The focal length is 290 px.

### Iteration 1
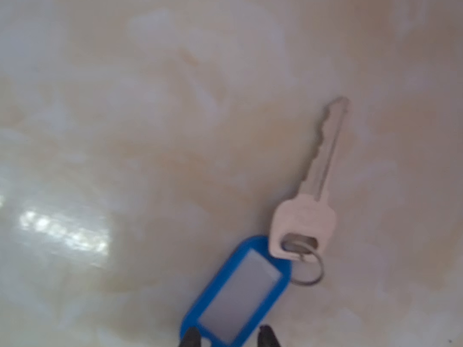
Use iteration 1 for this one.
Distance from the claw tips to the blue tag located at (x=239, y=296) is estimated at 0.015 metres.

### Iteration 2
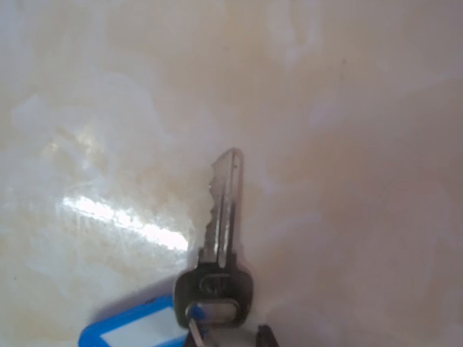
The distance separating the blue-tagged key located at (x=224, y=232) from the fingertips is 0.035 metres.

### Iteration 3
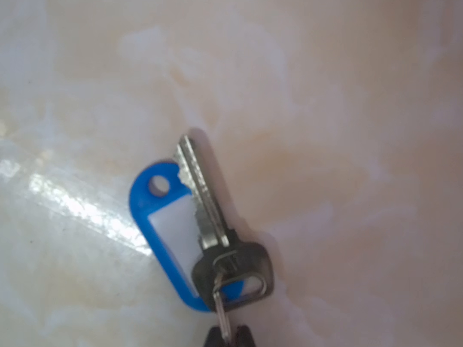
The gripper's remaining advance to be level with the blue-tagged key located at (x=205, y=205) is 0.010 metres.
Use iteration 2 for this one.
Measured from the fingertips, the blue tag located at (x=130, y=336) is 0.035 metres away.
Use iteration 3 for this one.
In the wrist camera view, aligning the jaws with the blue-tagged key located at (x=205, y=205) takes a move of 0.005 metres left and 0.043 metres up.
